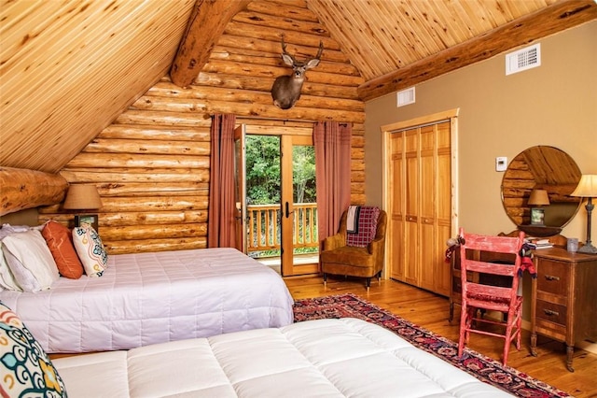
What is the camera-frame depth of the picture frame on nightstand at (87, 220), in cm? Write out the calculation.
Edge pixels: (73, 222), (98, 222)
Actual size across the view ≈ 28.2 cm
Apparent size = 98 − 73 = 25 px
Focal length ≈ 400 px
Depth = focal length × actual size ÷ apparent size = 400 × 28.2 ÷ 25 = 451.2 cm
